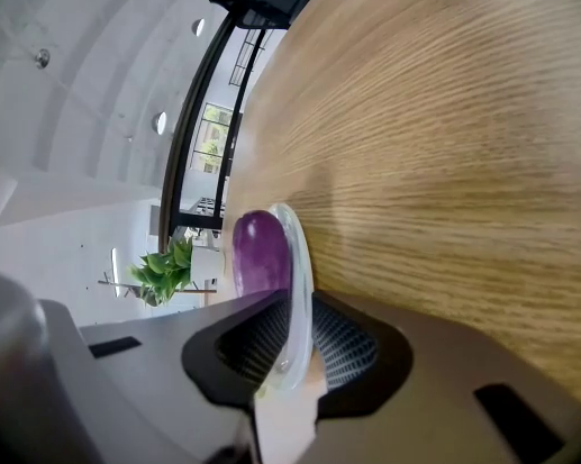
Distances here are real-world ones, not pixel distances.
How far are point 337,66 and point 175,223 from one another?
72.3 centimetres

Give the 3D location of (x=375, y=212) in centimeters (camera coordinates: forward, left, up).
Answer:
(7.8, -4.3, 0.9)

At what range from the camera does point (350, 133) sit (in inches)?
3.65

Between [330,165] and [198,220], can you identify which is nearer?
[330,165]

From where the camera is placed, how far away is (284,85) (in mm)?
200

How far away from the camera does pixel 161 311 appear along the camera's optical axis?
4.212 meters

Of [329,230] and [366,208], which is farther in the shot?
[329,230]

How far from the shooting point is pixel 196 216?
0.670m

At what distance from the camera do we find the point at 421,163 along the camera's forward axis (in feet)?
0.184

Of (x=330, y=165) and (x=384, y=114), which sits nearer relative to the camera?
(x=384, y=114)

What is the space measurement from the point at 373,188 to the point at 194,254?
17.79 inches

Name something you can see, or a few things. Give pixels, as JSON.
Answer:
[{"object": "eggplant", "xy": [260, 249]}]

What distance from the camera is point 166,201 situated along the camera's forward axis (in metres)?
0.570

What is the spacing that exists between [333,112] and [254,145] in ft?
0.799

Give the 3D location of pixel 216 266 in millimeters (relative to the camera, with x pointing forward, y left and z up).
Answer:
(450, 203, -99)

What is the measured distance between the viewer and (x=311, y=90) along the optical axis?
13.4 cm

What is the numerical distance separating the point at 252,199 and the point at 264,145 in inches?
3.62

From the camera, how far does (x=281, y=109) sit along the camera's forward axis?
0.201 metres
